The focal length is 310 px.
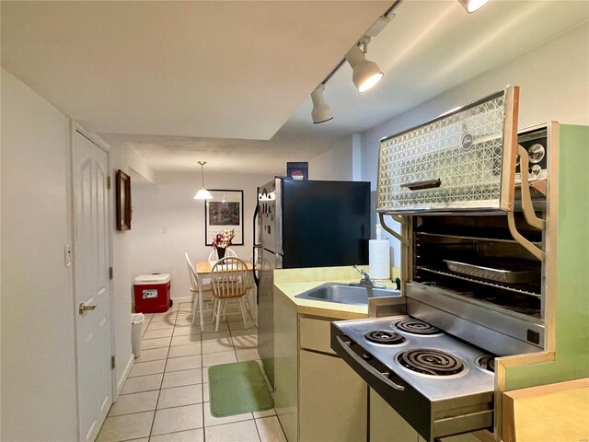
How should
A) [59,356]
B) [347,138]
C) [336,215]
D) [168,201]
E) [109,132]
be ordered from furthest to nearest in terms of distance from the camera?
[168,201] → [347,138] → [336,215] → [109,132] → [59,356]

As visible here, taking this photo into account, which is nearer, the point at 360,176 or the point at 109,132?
the point at 109,132

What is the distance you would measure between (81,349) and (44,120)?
1301 mm

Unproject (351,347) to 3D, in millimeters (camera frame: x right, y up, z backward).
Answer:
(219, -489, -1191)

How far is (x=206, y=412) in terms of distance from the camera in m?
2.35

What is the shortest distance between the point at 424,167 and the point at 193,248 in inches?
196

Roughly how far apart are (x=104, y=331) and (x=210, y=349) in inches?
54.8

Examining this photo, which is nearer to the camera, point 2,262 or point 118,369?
point 2,262

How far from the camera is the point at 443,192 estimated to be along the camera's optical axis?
1.04 meters

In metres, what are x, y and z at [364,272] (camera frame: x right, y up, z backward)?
(0.58, -0.42, -2.56)

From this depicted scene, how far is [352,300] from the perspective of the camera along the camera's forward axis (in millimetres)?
2357

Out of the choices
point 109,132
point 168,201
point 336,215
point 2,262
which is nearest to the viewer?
point 2,262

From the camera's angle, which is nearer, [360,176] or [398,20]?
[398,20]

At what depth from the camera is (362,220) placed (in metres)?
2.65

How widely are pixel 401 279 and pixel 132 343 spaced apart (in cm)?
295

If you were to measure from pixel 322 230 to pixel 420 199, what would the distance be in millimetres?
1418

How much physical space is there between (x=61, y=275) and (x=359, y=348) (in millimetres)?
1504

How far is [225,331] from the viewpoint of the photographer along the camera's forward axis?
402cm

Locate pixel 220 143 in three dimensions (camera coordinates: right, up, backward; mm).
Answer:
(-801, 841, -3334)

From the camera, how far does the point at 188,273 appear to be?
5.43 m

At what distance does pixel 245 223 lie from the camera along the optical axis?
5746mm

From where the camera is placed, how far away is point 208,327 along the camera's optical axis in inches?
163

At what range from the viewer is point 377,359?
3.41 ft
